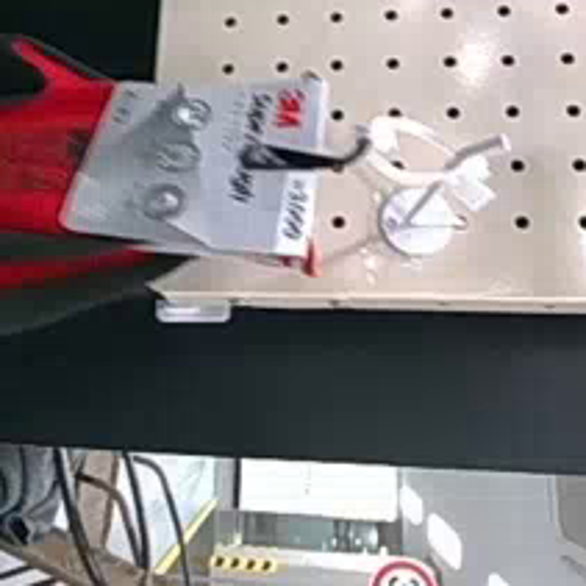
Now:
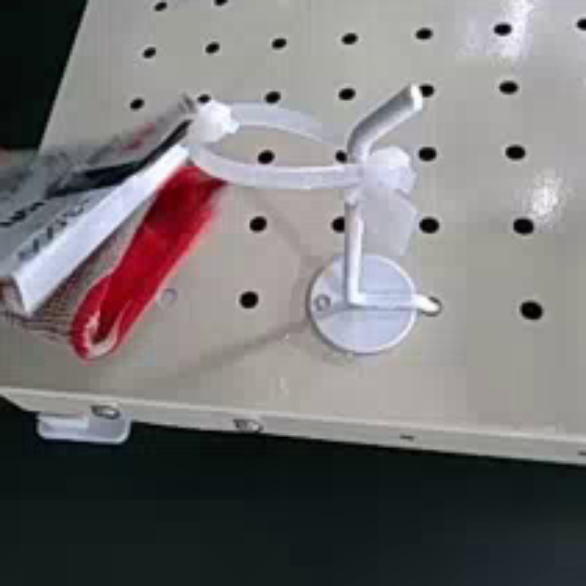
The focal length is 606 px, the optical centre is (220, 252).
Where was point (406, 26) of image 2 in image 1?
[434, 5]
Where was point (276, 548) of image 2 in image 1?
[345, 379]
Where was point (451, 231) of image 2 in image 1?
hidden
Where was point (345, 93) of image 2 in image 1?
[391, 62]
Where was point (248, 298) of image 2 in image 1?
[338, 221]
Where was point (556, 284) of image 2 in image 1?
[537, 205]
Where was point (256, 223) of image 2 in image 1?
hidden
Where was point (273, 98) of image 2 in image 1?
[336, 66]
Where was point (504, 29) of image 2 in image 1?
[504, 10]
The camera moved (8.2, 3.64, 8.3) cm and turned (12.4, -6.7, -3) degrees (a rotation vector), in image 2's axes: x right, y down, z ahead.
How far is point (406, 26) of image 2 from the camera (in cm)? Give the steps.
In image 1: (434, 5)
Lens distortion: small
Without the rotation = (434, 5) rotated by (-12.4, 6.7, 3) degrees = (511, 152)
Parallax in y = 152 - 26 = 126 px
Pixels from centre = 152 - 252 = -100 px
Depth = (focal length · move down - pixels from centre · move ahead) / parallax = (606 · 3.64 - (-100) · 8.3) / 126 = (2205.84 - (-830)) / 126 = 3035.84 / 126 = 24.1 cm
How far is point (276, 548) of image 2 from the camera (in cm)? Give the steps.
In image 1: (345, 379)
Lens distortion: small
Without the rotation = (345, 379) rotated by (-12.4, 6.7, 3) degrees = (423, 541)
Parallax in x = 423 - 276 = 147 px
Pixels from centre = 423 - 220 = 203 px
Depth = (focal length · move right - pixels from centre · move ahead) / parallax = (606 · 8.2 - 203 · 8.3) / 147 = (4969.2 - 1684.9) / 147 = 3284.3 / 147 = 22.3 cm
